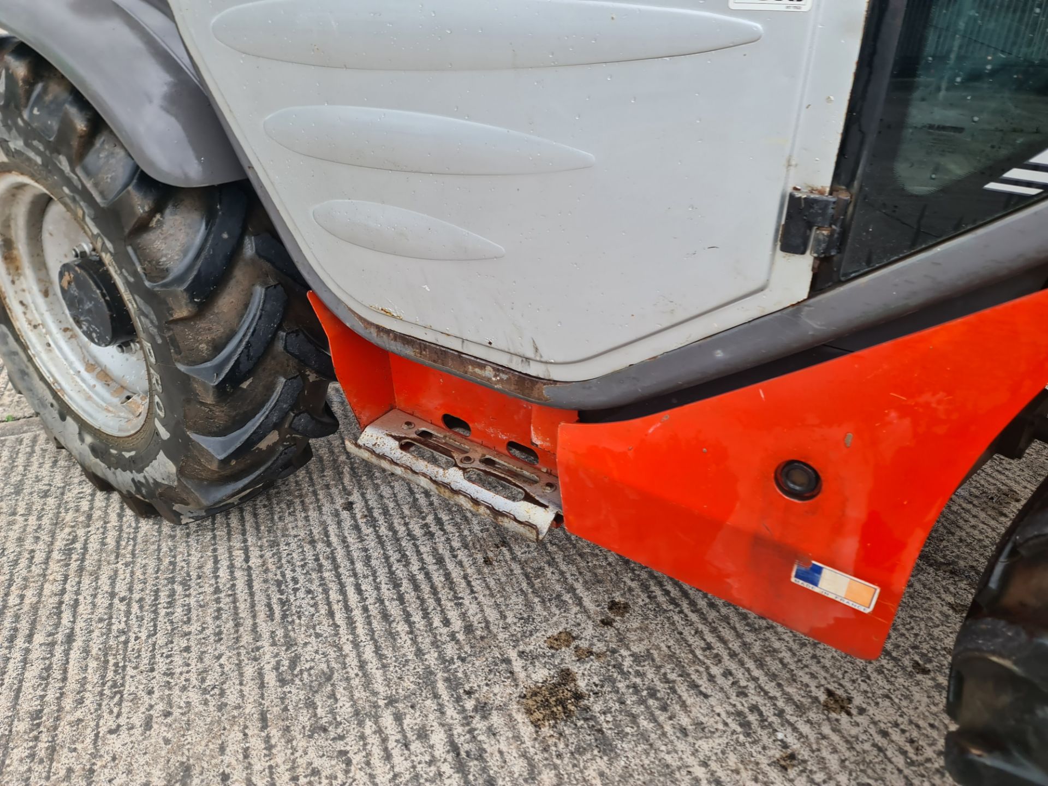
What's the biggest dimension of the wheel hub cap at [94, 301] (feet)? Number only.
0.7
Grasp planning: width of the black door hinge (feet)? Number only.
0.3
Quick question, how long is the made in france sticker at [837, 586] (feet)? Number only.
0.4
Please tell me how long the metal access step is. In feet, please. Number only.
1.4
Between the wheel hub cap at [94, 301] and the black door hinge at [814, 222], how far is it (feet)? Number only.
4.8
